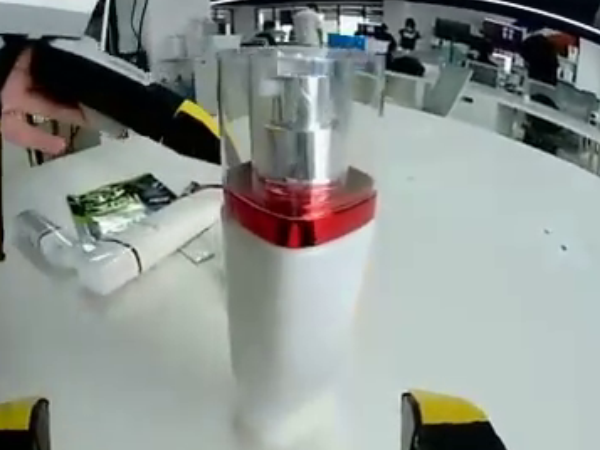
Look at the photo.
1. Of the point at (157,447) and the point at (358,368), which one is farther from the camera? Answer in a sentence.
Of the two, the point at (358,368) and the point at (157,447), the farther is the point at (358,368).
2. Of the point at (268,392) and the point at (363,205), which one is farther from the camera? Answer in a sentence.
Of the two, the point at (363,205) and the point at (268,392), the farther is the point at (268,392).
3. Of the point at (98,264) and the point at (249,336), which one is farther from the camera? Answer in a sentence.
Of the two, the point at (249,336) and the point at (98,264), the farther is the point at (98,264).
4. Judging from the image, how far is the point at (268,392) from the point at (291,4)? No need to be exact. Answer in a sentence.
In the real scene, the point at (268,392) and the point at (291,4) are separated by 248 inches, point to point.
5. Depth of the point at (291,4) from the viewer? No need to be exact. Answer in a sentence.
The point at (291,4) has a depth from the camera of 204 inches.
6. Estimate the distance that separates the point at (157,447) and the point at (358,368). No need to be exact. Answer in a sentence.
The straight-line distance between the point at (157,447) and the point at (358,368) is 5 inches.
